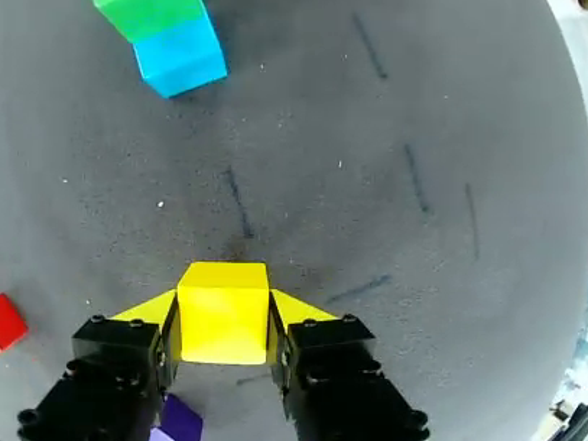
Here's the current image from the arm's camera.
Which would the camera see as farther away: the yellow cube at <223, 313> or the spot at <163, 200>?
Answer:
the spot at <163, 200>
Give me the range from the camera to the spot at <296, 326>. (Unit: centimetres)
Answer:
7.8 cm
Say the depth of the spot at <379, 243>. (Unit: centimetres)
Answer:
14.3 cm
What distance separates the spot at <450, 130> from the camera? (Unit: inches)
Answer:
5.5 in
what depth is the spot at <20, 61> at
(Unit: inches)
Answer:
4.0 in
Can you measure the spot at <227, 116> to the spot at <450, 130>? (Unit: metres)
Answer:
0.111 m
